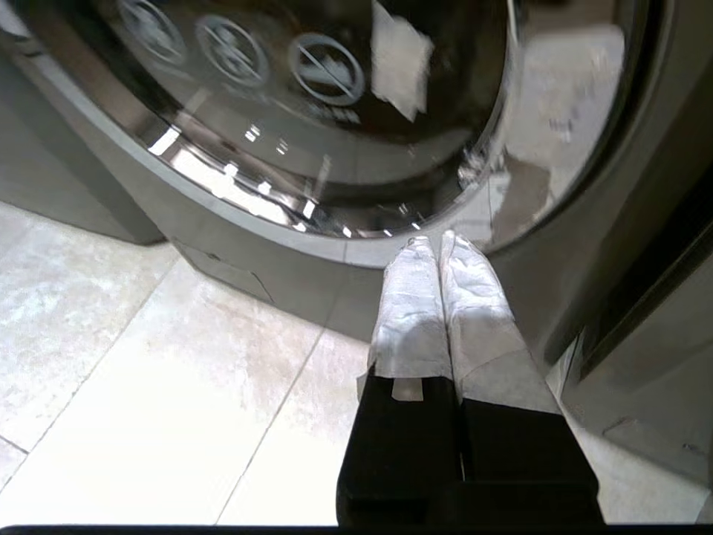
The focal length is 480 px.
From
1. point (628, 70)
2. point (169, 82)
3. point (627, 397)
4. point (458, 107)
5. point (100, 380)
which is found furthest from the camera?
point (100, 380)

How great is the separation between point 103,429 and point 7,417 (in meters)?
0.174

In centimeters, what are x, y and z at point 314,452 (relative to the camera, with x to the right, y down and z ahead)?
(-6.4, 28.6, 75.4)

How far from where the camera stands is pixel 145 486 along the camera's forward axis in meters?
0.766

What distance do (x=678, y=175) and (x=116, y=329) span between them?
35.37 inches

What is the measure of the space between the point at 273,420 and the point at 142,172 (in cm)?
42.0

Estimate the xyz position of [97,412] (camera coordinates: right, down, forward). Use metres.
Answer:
(-0.427, 0.241, 0.835)

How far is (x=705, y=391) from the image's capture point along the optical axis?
443 millimetres

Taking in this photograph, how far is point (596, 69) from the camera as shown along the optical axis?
0.256 m

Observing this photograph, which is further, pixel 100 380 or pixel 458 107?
pixel 100 380

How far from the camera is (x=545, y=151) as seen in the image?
1.039 feet

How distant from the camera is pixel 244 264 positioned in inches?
29.53

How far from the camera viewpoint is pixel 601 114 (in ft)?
0.911

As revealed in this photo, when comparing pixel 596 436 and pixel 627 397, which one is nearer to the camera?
pixel 627 397

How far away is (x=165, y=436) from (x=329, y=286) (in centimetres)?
38.5

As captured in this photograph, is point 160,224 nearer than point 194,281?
Yes

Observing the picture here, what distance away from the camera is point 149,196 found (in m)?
0.693

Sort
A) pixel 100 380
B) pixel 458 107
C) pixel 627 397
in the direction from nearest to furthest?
pixel 458 107 → pixel 627 397 → pixel 100 380

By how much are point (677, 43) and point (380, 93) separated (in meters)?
0.185

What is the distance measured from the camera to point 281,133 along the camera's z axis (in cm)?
43.0

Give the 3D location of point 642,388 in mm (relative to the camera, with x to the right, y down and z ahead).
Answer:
(320, 136, 511)

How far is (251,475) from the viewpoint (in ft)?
2.468

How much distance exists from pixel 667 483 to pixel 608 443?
0.096 metres
